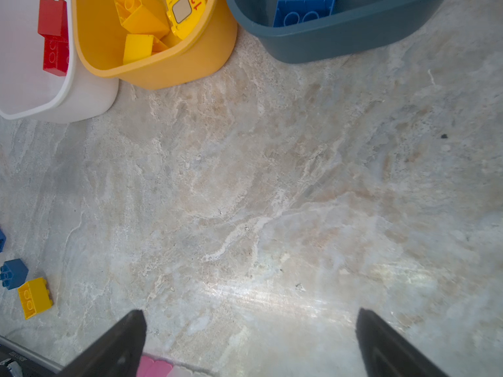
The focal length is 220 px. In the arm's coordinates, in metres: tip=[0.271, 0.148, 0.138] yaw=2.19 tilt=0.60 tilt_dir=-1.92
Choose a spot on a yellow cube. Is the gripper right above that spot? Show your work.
Yellow cube: at (36, 302)
Going straight down, the gripper lands at: (296, 254)
Gap right in the picture ≈ -0.384 m
Gap up in the picture ≈ -0.095 m
Picture right, in the arm's axes = (cos(yaw), sin(yaw)) = (cos(2.19), sin(2.19)) = (-0.580, 0.814)
Picture up, in the arm's axes = (-sin(yaw), cos(yaw)) = (-0.814, -0.580)
Move = gap right × picture right + gap up × picture up = -0.384 × (-0.580, 0.814) + (-0.095) × (-0.814, -0.580) = (0.300, -0.257) m
Goal = tip + move = (0.271, 0.148) + (0.300, -0.257) = (0.571, -0.109) m
Distance to move = √(0.300² + (-0.257)²) = 0.395 m
Lined up (within 0.02 m)? 0.395 ≥ 0.02, so no
